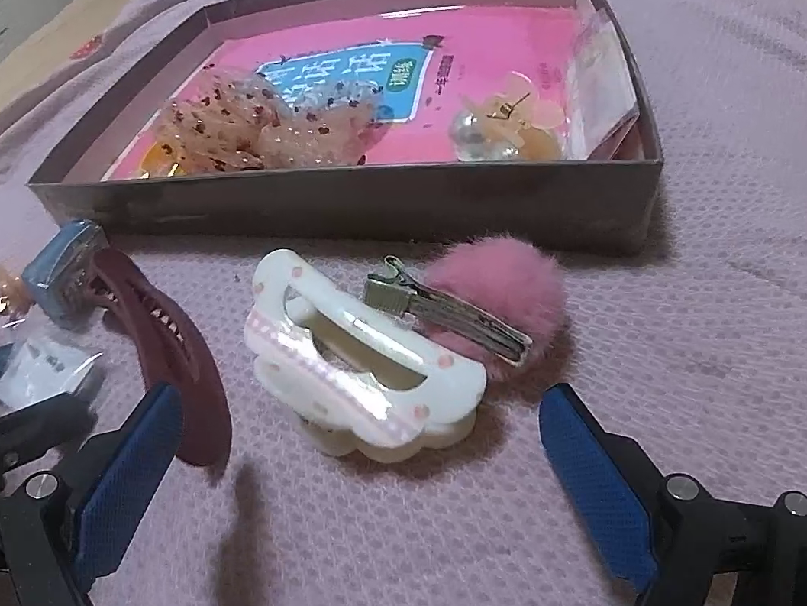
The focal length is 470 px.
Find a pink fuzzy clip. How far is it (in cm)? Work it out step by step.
Pixel: (499, 274)
Edge pixels: (436, 260), (553, 340)
Apparent size = sqrt((553 - 436)^2 + (340 - 260)^2) = 142 px
True size: about 3.8 cm
Depth = focal length * true size / apparent size = 470 * 3.8 / 142 = 12.6 cm
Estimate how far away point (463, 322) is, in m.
0.115
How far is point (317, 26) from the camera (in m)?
0.330
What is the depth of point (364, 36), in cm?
29.5
